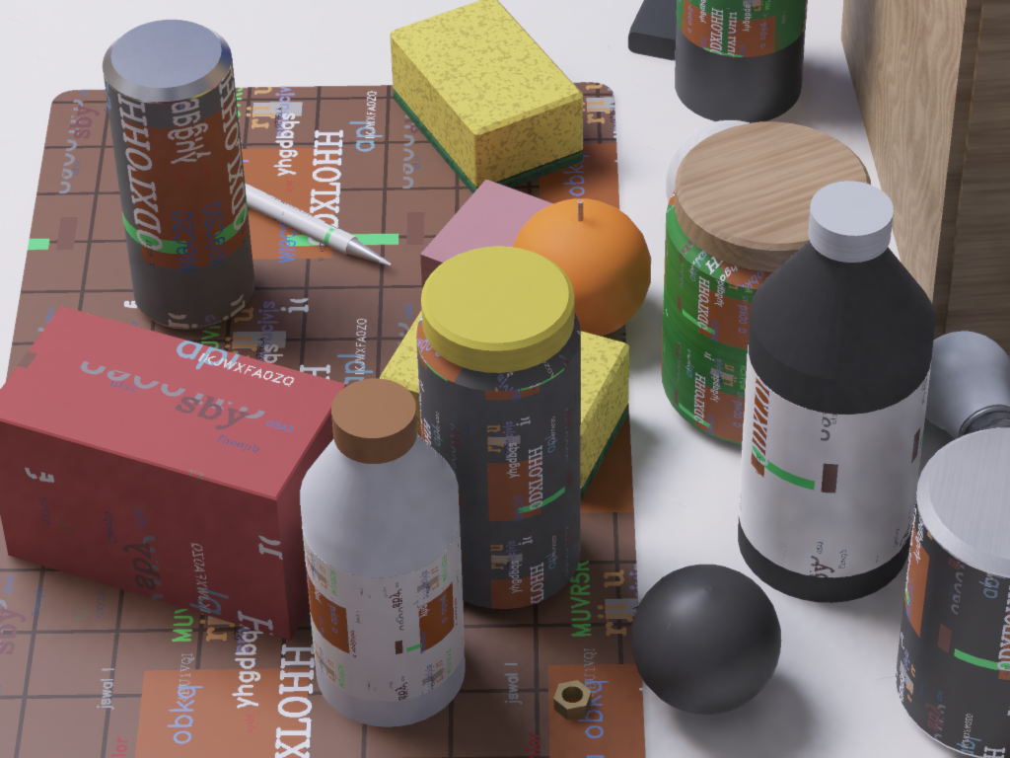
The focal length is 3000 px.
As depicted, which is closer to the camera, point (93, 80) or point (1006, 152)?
point (1006, 152)

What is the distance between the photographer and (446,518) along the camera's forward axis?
3.551 feet

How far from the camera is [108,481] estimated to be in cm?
114.8

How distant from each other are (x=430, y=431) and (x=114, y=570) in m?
0.15

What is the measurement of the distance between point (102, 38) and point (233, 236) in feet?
0.72

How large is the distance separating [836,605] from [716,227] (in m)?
0.16

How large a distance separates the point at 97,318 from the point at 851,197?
0.31m

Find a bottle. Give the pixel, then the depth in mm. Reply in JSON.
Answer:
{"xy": [383, 562], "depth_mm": 1077}

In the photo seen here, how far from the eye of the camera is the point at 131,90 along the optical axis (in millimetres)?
1210

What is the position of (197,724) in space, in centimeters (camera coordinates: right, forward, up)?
(-11.7, 114.4, -13.2)

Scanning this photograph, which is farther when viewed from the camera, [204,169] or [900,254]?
[900,254]

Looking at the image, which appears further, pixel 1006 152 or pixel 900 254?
pixel 900 254

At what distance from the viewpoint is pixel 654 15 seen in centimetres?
143.4

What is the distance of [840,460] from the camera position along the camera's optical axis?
1128 millimetres

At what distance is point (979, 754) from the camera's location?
1122 millimetres

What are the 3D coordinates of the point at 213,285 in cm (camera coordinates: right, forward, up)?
(-12.4, 128.1, 4.0)

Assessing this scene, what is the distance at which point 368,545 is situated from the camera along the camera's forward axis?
1.07 meters

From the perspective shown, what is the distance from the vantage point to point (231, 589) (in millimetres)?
1165

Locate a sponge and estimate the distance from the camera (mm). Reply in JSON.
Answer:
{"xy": [486, 96], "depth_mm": 1348}
